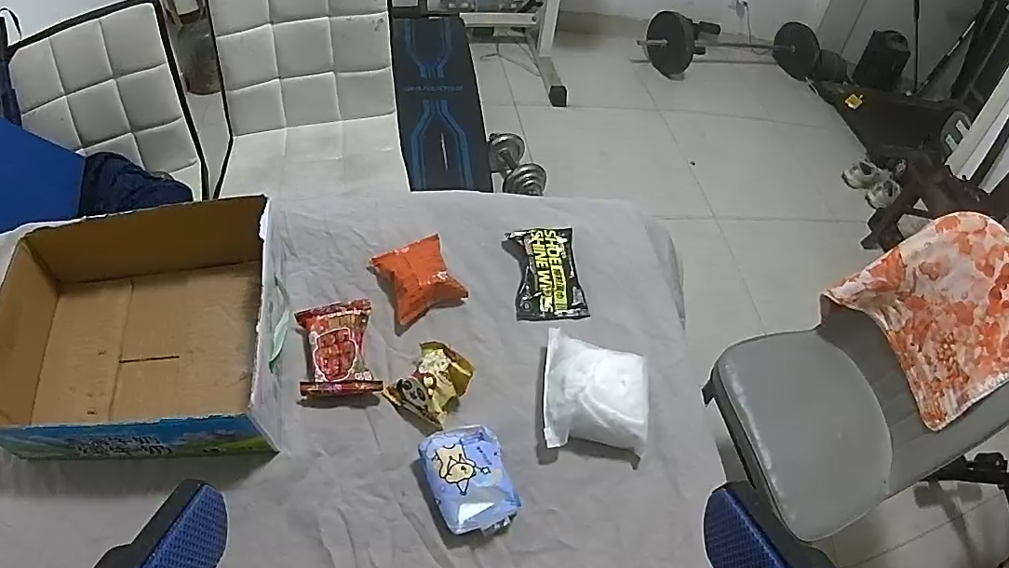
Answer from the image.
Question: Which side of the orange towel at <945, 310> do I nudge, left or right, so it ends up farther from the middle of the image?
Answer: left

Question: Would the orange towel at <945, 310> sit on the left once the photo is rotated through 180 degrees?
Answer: yes

